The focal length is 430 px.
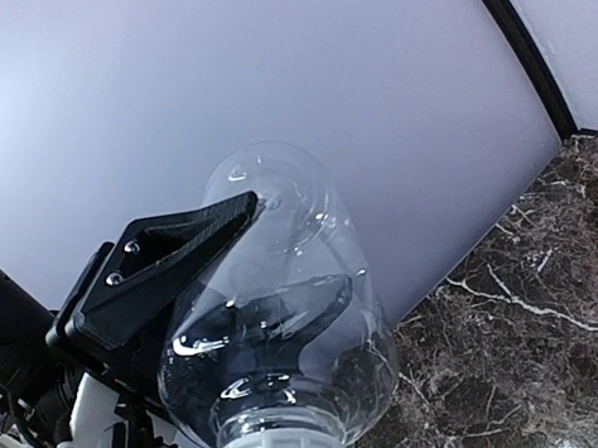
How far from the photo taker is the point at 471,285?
585 millimetres

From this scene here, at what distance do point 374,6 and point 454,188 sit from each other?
0.992ft

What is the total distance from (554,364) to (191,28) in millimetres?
589

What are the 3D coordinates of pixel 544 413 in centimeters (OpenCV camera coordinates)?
(25.9, 19.1, 37.1)

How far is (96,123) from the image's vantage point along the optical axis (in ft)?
1.652

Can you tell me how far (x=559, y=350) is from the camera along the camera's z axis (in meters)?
0.411

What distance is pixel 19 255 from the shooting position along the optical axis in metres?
0.515

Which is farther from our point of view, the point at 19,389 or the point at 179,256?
the point at 19,389

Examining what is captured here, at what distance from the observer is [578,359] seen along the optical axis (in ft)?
1.265

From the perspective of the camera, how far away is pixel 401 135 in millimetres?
612

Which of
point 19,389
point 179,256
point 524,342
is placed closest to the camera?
point 179,256

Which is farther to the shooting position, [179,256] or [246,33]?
[246,33]

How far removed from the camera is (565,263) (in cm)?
48.6

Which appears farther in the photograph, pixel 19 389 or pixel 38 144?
pixel 38 144

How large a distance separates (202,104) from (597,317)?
0.543m

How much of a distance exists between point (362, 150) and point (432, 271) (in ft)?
0.766

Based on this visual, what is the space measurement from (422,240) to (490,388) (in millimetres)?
273

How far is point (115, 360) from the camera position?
154 millimetres

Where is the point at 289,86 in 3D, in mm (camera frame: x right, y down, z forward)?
(-11, -183, 556)

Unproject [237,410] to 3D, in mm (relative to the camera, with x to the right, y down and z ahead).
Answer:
(-14, 45, 97)

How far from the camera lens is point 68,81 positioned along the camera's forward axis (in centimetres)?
48.1

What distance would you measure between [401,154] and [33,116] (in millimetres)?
515

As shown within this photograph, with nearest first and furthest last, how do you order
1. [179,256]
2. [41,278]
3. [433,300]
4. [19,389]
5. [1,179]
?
1. [179,256]
2. [19,389]
3. [1,179]
4. [41,278]
5. [433,300]
